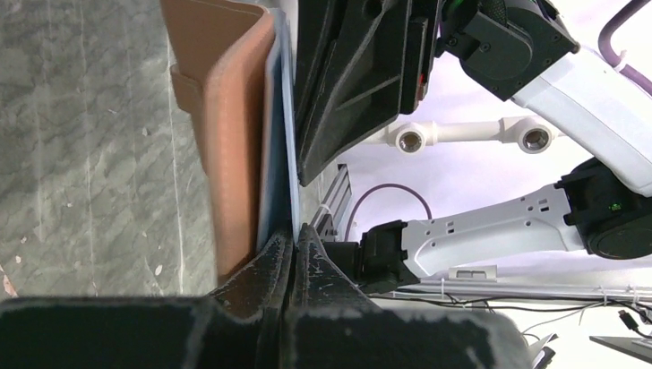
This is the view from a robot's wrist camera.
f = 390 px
the spot at (x=465, y=9) depth estimate (cm): 25.8
the spot at (x=595, y=235) depth estimate (cm): 38.9
the spot at (x=192, y=178) depth estimate (cm): 30.6
the spot at (x=334, y=235) depth estimate (cm): 66.7
